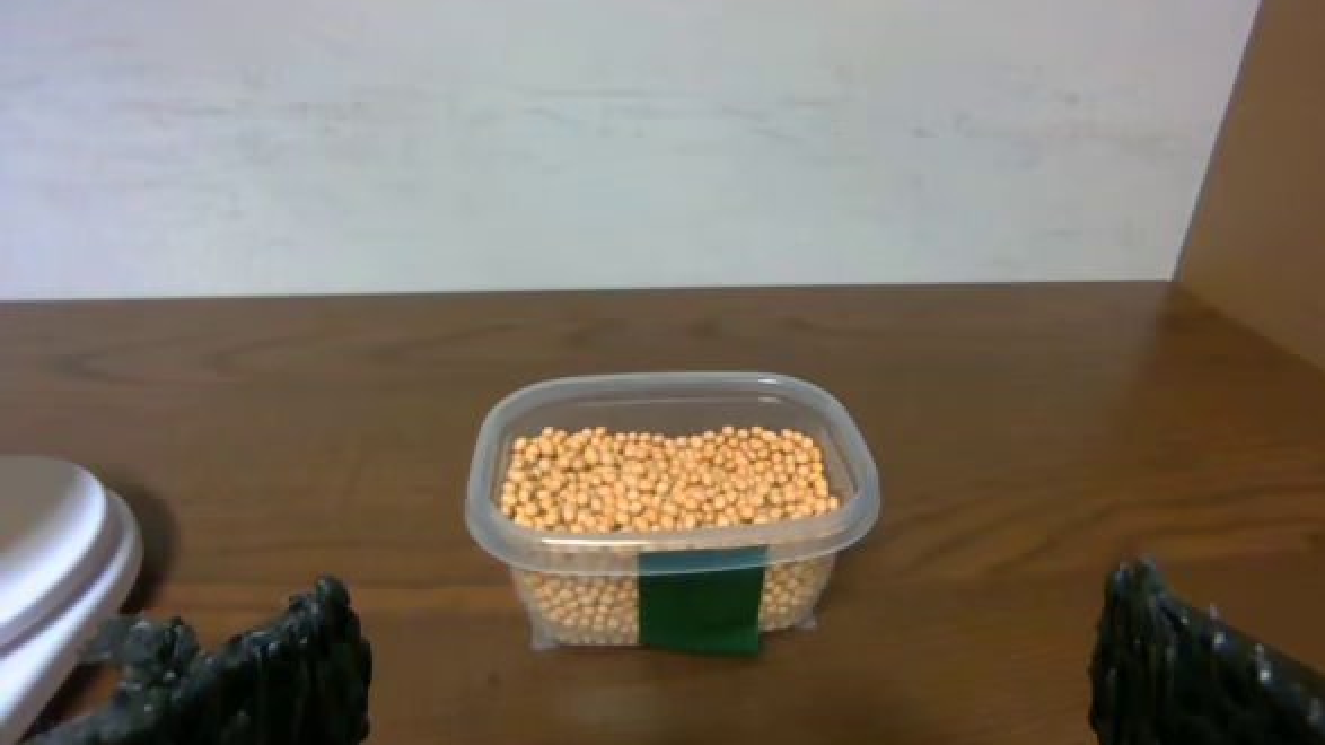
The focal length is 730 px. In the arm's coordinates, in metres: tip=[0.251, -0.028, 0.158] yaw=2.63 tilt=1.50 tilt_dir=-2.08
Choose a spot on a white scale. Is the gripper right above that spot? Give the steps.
White scale: pixel (68, 522)
Spot straight below the gripper: below the picture
Error right in the picture ≈ -0.262 m
Error up in the picture ≈ 0.166 m
Picture right, in the arm's axes = (cos(yaw), sin(yaw)) = (cos(2.63), sin(2.63)) = (-0.872, 0.490)
Picture up, in the arm's axes = (-sin(yaw), cos(yaw)) = (-0.490, -0.872)
Move = error right × picture right + error up × picture up = -0.262 × (-0.872, 0.490) + 0.166 × (-0.490, -0.872) = (0.147, -0.273) m
New position = tip + move = (0.251, -0.028) + (0.147, -0.273) = (0.398, -0.301) m
Length of the move = √(0.147² + (-0.273)²) = 0.310 m
Lined up (within 0.02 m)? 0.310 ≥ 0.02, so no
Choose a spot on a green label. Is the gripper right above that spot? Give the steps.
Green label: pixel (700, 606)
Spot straight below the gripper: below the picture
Error right in the picture ≈ -0.004 m
Error up in the picture ≈ 0.140 m
Picture right, in the arm's axes = (cos(yaw), sin(yaw)) = (cos(2.63), sin(2.63)) = (-0.872, 0.490)
Picture up, in the arm's axes = (-sin(yaw), cos(yaw)) = (-0.490, -0.872)
Move = error right × picture right + error up × picture up = -0.004 × (-0.872, 0.490) + 0.140 × (-0.490, -0.872) = (-0.065, -0.124) m
New position = tip + move = (0.251, -0.028) + (-0.065, -0.124) = (0.186, -0.152) m
Length of the move = √((-0.065)² + (-0.124)²) = 0.140 m
Lined up (within 0.02 m)? 0.140 ≥ 0.02, so no
